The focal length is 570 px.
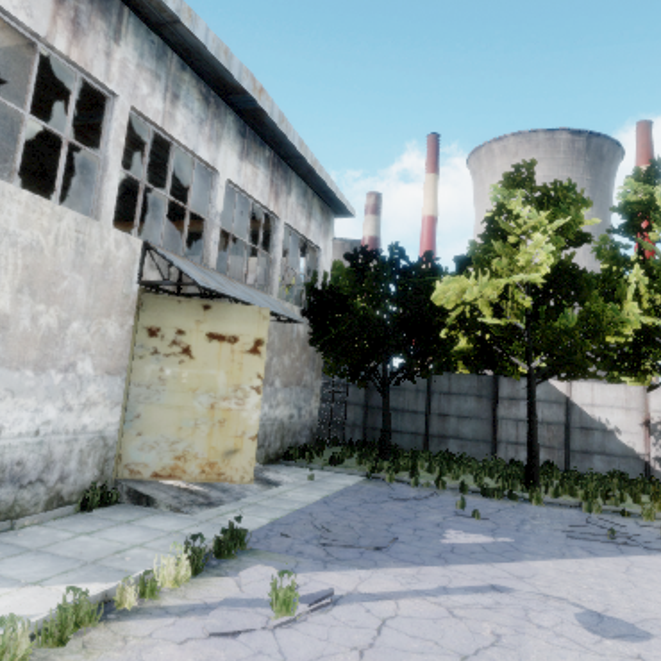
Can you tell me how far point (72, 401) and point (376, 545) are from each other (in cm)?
602

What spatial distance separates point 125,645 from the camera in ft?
18.1

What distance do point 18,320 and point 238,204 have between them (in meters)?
15.7

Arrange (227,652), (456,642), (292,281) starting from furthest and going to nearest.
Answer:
(292,281)
(456,642)
(227,652)

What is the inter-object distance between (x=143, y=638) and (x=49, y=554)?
3021 millimetres

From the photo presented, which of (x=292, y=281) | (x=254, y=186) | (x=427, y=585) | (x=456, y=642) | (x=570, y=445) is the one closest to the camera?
(x=456, y=642)

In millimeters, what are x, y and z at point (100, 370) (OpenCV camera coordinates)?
(-4510, 750, 11168)

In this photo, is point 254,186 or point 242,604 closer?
point 242,604

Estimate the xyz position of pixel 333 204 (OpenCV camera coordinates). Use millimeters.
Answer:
(76, -5185, 22929)

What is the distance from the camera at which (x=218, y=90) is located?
14.7 meters

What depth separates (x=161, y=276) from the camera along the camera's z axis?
38.9 ft

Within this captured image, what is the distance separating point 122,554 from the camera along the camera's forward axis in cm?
843

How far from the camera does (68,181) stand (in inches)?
900

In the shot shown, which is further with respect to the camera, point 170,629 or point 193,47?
point 193,47

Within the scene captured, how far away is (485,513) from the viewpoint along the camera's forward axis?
14.0m

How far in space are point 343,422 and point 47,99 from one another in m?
18.2

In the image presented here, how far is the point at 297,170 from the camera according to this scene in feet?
64.7

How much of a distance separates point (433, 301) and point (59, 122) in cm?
1307

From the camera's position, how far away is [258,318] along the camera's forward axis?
12836mm

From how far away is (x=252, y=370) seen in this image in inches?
501

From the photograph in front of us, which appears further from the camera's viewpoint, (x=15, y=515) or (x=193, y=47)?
(x=193, y=47)

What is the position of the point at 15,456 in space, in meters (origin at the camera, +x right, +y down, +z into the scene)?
(-5.17, 2.03, 9.40)

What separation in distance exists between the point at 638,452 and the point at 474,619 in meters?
19.4
